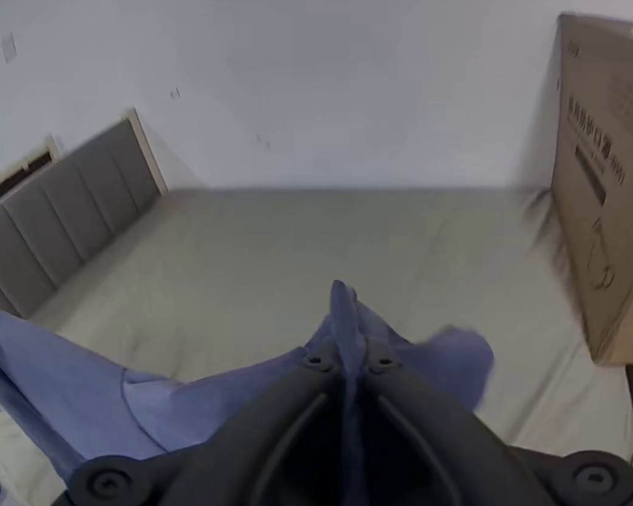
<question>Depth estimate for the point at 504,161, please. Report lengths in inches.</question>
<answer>34.3 inches.</answer>
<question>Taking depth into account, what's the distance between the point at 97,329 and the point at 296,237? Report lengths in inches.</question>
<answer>24.4 inches.</answer>
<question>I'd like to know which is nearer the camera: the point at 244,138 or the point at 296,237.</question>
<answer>The point at 296,237.</answer>
